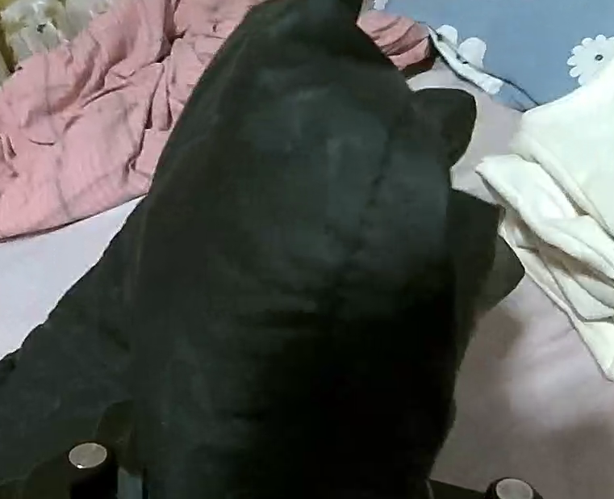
**Question:** How far back is the point at (24, 185) relative to the point at (399, 463), as seen by the camera?
**Answer:** around 51.6 centimetres

**Question:** Given the point at (586, 370) and the point at (245, 317), return the one farther from the camera.
**Answer:** the point at (586, 370)

**Question:** quick q: the point at (439, 14) under 140 centimetres from the cam? Yes or no?
**Answer:** yes

**Question:** Out of the point at (72, 220) and the point at (588, 119), which is closer in?
**Answer:** the point at (588, 119)

**Question:** How far do you reckon the point at (586, 370) is from the point at (24, 185)?
**Answer:** around 65.7 centimetres

**Question:** If you stretched a string from the point at (588, 119) straight to the point at (72, 220), how long would it be?
**Answer:** around 55.0 centimetres

